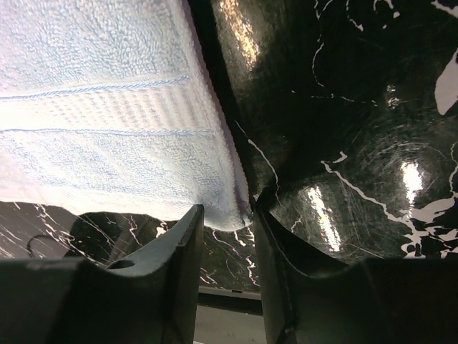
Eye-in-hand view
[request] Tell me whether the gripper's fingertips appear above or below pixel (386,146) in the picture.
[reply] Below
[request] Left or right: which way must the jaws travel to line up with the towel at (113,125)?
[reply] Left
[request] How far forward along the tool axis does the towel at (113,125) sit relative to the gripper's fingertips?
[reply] 26 millimeters
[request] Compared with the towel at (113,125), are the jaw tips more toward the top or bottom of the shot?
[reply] Bottom
